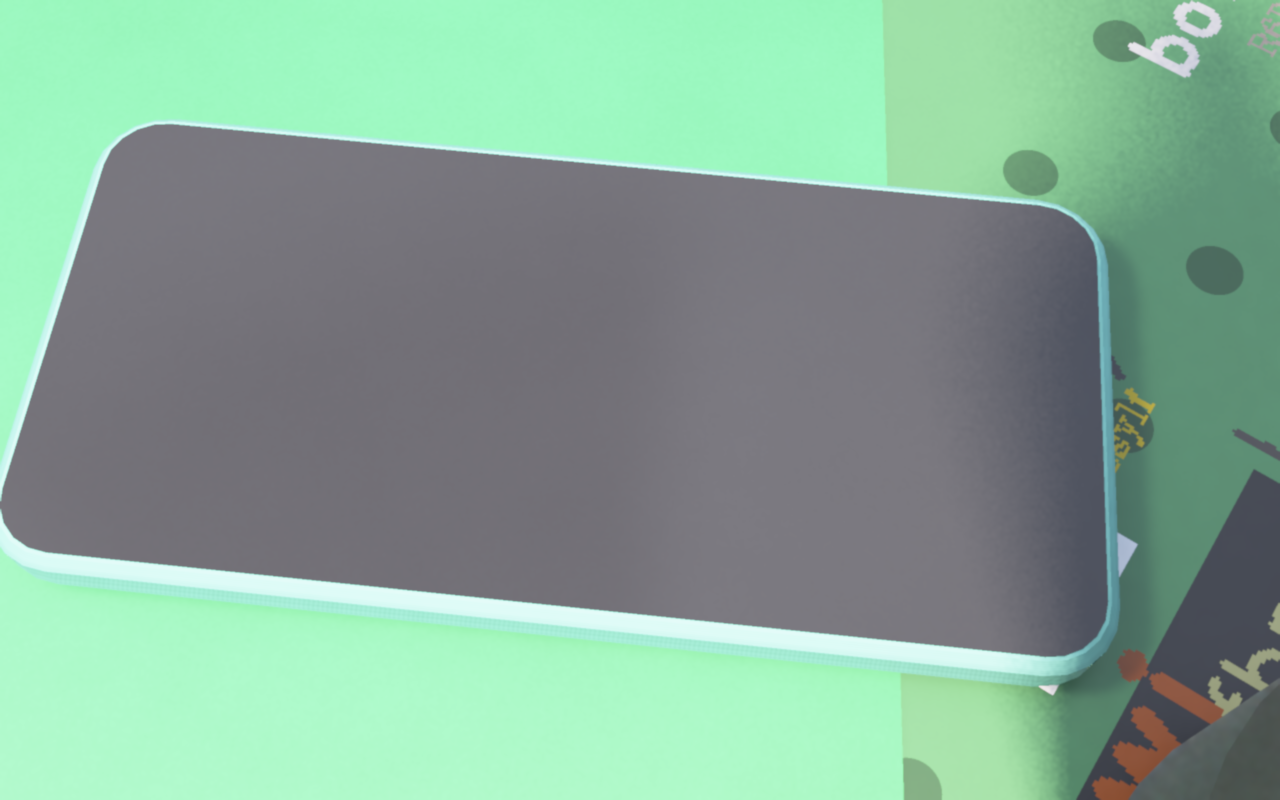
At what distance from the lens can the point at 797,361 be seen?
206 mm

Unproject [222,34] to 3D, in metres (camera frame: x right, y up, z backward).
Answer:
(-0.067, 0.058, -0.239)

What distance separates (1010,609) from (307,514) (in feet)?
0.299

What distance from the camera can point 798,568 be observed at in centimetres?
19.3

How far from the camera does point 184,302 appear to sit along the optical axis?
0.209 metres

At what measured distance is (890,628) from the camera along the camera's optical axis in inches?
7.45

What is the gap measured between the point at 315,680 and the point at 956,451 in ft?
0.293

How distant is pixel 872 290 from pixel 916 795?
69 mm

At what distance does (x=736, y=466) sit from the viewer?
199mm

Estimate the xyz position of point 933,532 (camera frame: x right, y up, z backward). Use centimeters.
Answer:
(3.8, -1.7, -19.5)

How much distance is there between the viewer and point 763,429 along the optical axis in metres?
0.201

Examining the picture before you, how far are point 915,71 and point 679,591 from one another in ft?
0.320

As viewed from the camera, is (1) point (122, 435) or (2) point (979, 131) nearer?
(1) point (122, 435)

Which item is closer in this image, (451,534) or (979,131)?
(451,534)

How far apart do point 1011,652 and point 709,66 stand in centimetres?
10.4

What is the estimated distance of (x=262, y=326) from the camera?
0.207m

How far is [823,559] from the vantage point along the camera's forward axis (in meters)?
0.193

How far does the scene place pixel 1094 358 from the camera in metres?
0.206

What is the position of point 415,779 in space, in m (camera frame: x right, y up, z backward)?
(-0.028, -0.048, -0.189)

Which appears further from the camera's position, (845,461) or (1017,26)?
(1017,26)

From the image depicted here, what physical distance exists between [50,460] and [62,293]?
1.01 inches
